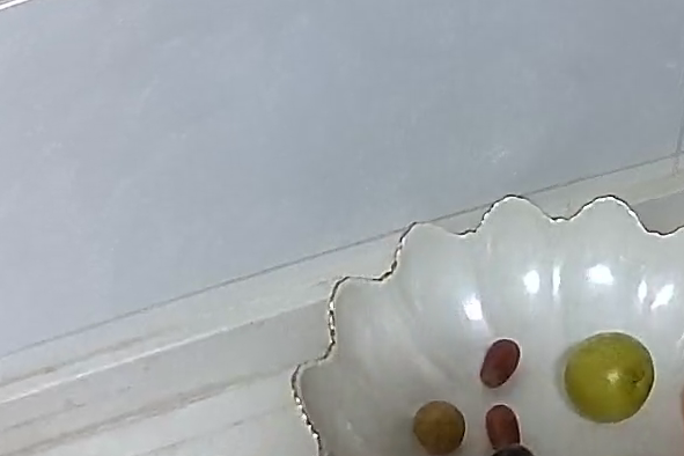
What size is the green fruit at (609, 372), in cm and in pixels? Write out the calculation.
Actual span ≈ 4.8 cm
Edges: (609, 332), (609, 423)
Apparent span = 423 - 332 = 91 px
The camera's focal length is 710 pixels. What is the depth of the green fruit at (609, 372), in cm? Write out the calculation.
Distance = focal length · actual span / apparent span = 710 · 4.8 / 91 = 37.5 cm
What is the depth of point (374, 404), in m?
0.359
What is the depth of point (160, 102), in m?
0.304
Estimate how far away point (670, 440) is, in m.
0.359
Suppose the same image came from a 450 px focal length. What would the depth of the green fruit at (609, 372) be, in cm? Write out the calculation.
Distance = focal length · actual span / apparent span = 450 · 4.8 / 91 = 23.7 cm
